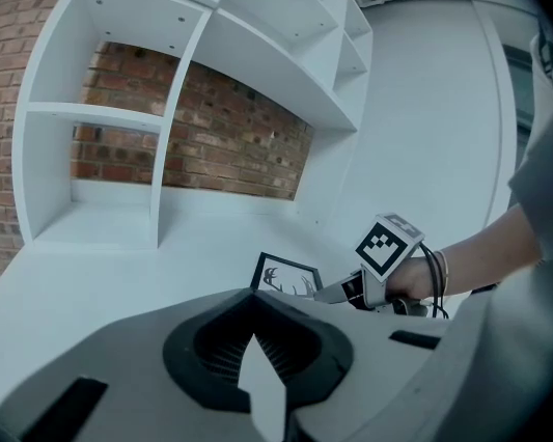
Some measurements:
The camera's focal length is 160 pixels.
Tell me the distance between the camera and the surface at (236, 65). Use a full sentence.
The camera sees the surface at (236, 65) at a depth of 332 millimetres.
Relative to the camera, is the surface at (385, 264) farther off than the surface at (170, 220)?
no
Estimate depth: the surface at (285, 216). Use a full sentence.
The surface at (285, 216) is at a depth of 844 millimetres.
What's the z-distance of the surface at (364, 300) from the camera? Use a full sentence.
The distance between the lens and the surface at (364, 300) is 195 millimetres.
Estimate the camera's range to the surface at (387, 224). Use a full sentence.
In camera coordinates, the surface at (387, 224) has a depth of 190 millimetres.
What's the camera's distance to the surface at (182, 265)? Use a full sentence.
Along the camera's viewing axis, the surface at (182, 265) is 266 millimetres out.
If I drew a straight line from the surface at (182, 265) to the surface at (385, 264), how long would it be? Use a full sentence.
The surface at (182, 265) and the surface at (385, 264) sit about 330 millimetres from each other.
